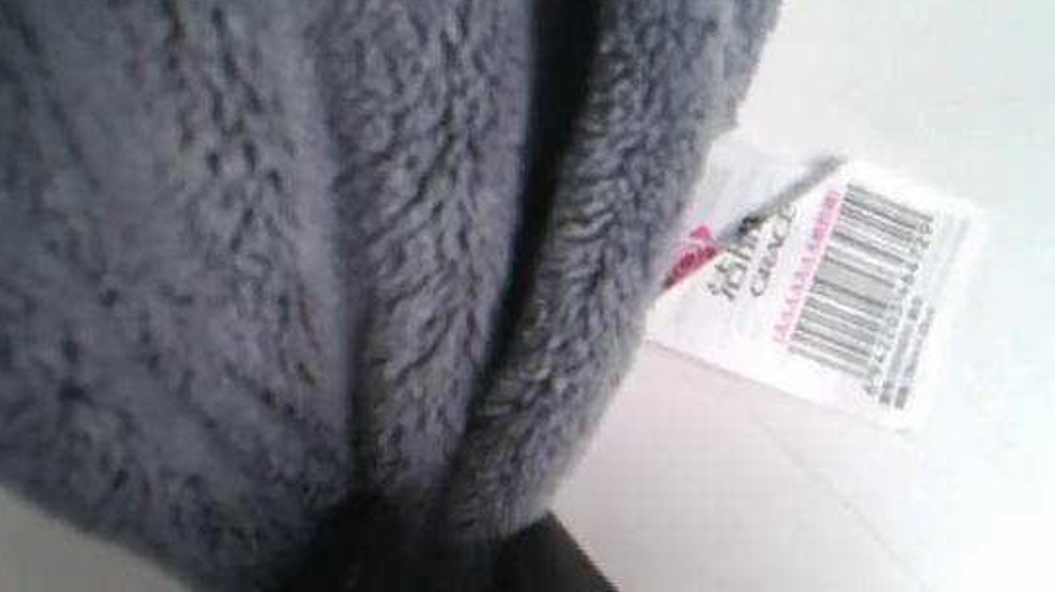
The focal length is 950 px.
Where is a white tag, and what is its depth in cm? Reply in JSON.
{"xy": [825, 298], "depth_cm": 12.1}
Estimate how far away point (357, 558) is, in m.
0.098
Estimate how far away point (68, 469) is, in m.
0.103
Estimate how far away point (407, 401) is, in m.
0.110
